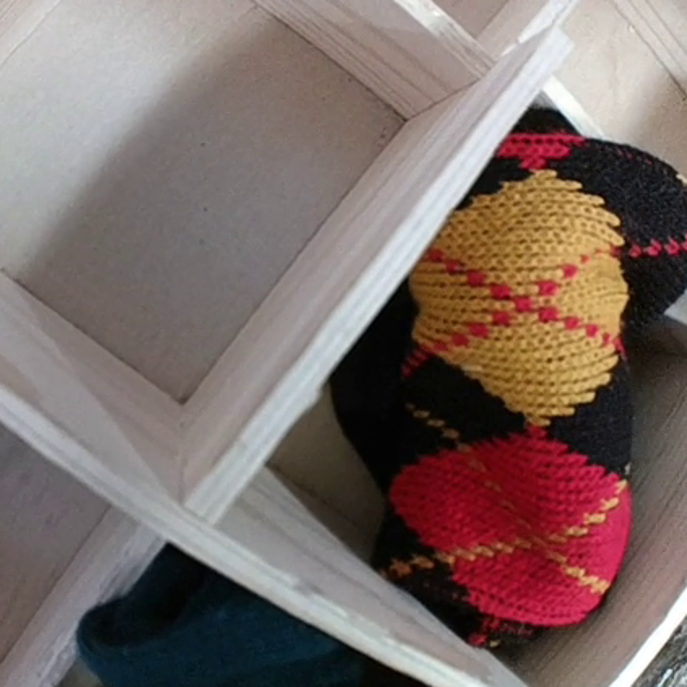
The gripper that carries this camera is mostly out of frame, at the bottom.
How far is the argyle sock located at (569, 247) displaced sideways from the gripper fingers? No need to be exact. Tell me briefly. Probably 36 mm right.
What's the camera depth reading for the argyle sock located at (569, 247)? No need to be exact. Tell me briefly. Roughly 65 mm from the viewpoint.
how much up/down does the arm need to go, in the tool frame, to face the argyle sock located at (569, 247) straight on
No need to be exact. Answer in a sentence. Jog 75 mm up.
